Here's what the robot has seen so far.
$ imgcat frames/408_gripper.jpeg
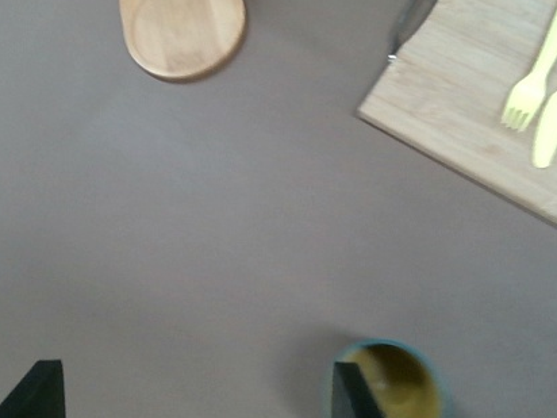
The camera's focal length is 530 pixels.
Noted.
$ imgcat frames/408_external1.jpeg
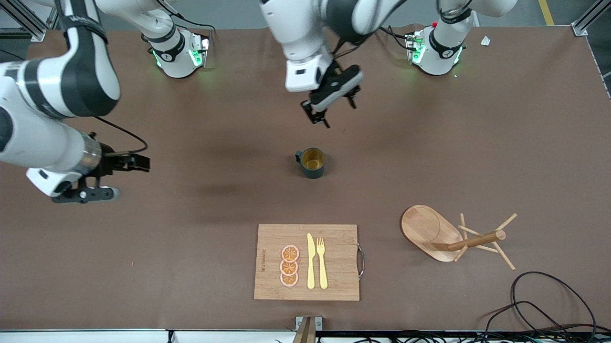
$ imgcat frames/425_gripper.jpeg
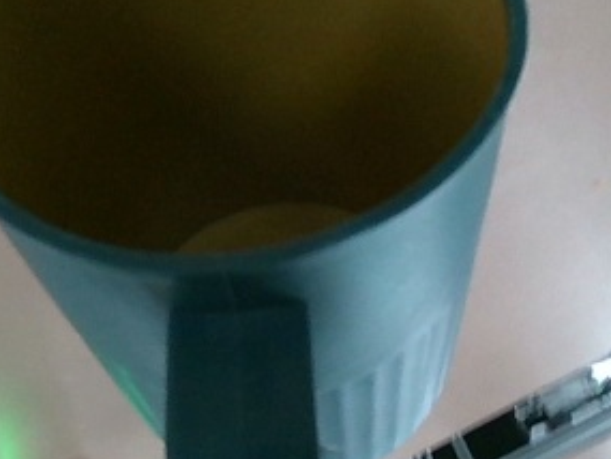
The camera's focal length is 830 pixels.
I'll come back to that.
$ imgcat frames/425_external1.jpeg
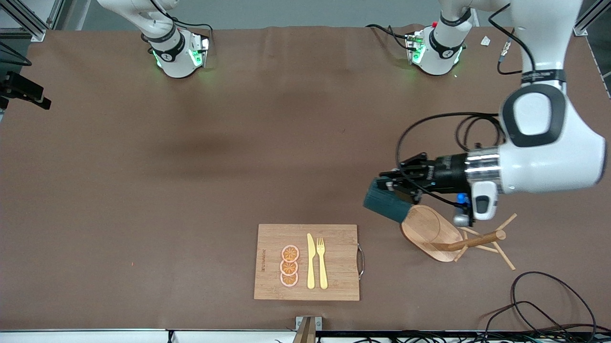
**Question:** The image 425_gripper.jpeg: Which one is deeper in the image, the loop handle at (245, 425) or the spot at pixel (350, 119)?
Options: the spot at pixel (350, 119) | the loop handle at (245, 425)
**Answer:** the spot at pixel (350, 119)

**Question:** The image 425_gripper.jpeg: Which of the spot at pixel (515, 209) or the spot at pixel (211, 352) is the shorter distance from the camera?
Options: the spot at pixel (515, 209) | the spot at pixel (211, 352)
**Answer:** the spot at pixel (211, 352)

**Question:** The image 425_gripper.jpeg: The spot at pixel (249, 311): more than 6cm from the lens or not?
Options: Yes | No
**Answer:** Yes

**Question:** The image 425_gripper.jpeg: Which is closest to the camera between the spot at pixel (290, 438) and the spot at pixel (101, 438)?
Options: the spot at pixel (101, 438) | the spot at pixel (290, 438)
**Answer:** the spot at pixel (290, 438)

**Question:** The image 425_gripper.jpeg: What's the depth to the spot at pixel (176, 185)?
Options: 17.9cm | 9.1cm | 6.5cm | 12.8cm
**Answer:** 17.9cm

